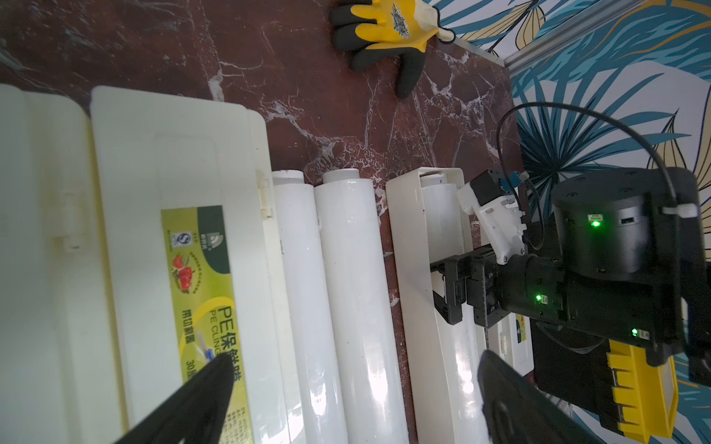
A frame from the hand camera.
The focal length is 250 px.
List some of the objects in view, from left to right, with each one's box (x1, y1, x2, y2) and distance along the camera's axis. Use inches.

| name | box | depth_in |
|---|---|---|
| white plastic film roll | [273, 170, 348, 444] | 8.4 |
| white plastic film roll | [315, 169, 408, 444] | 9.5 |
| yellow black work glove | [330, 0, 455, 98] | 13.0 |

